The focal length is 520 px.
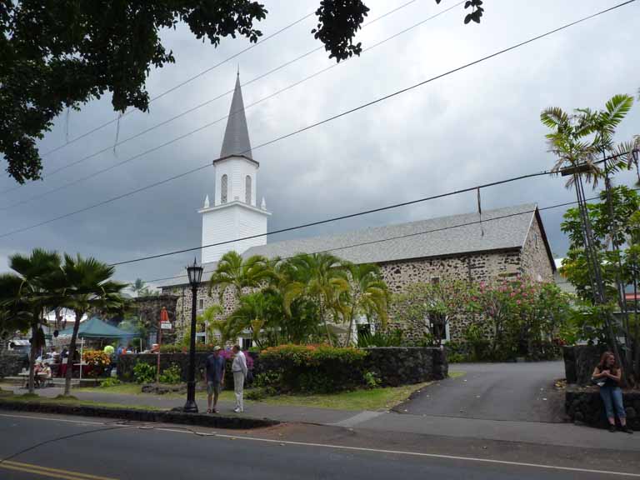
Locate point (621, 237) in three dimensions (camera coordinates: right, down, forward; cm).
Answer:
(705, -5, 1218)

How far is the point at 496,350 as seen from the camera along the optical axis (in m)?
23.7

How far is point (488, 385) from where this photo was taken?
48.4 feet

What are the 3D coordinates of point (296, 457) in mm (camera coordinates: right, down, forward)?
(-369, 3372, 8086)

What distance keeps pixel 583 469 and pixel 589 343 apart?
5.53 meters

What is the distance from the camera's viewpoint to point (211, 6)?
719cm

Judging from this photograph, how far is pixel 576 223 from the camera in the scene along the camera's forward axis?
1283cm

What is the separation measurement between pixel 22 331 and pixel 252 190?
3089 centimetres

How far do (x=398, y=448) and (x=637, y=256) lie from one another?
7040mm

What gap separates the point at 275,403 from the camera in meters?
14.8

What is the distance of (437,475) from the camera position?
6863mm

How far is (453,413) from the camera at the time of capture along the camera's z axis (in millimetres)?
12016

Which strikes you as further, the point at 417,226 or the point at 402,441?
the point at 417,226

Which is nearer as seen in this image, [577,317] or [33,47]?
[33,47]

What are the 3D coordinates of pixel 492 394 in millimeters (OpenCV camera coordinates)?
(4455, 4002, 13477)

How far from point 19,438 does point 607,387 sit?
1140 centimetres

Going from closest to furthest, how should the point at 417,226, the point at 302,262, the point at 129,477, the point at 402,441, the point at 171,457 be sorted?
1. the point at 129,477
2. the point at 171,457
3. the point at 402,441
4. the point at 302,262
5. the point at 417,226

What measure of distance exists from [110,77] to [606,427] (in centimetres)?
1127

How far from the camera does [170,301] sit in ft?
112

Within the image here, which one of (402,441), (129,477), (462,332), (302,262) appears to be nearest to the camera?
(129,477)

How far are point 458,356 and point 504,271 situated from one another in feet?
16.2

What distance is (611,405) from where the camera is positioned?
10039 millimetres

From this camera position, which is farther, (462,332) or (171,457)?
(462,332)
